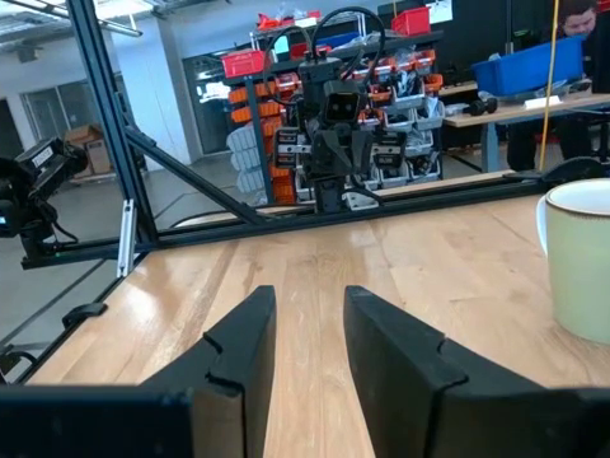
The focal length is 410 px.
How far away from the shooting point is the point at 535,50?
217.6 centimetres

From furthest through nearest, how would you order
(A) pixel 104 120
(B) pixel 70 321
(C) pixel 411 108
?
(C) pixel 411 108 → (A) pixel 104 120 → (B) pixel 70 321

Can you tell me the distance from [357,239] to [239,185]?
2.200m

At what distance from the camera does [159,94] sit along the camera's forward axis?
487.3cm

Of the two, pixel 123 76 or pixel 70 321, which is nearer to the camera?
pixel 70 321

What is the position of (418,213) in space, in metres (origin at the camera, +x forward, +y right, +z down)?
(0.732, 0.194, -0.027)

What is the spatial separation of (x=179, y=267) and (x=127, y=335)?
0.635ft

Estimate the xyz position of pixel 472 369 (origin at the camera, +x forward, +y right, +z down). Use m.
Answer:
(0.066, 0.026, 0.022)

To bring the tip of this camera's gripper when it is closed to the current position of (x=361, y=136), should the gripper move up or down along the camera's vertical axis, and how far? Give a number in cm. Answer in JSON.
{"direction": "up", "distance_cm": 14.2}

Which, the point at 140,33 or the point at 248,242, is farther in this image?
the point at 140,33

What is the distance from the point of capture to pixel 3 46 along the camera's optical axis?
4.219 meters

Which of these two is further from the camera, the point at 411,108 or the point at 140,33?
the point at 140,33

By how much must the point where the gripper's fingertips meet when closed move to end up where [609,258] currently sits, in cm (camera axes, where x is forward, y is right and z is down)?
(22.1, 22.8, 0.3)

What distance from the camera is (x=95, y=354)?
44.8 centimetres

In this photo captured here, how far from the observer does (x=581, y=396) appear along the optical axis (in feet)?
0.124

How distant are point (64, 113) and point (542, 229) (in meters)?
5.285

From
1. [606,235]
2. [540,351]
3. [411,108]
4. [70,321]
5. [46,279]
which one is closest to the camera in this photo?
[606,235]

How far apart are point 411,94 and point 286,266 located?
1.812m

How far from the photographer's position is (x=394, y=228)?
67.7 centimetres

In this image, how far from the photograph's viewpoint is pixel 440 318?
42.6cm

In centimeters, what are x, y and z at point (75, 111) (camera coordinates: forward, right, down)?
(456.5, -267.6, -137.5)

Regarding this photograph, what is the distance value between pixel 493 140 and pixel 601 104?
1.709 ft

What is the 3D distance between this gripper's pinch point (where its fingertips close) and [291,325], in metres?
0.355

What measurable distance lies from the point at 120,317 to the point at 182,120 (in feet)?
15.860

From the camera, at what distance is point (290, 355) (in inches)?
15.79

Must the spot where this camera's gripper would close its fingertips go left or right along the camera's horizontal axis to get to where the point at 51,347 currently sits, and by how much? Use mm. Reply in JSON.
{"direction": "left", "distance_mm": 311}

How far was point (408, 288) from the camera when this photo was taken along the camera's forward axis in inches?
19.42
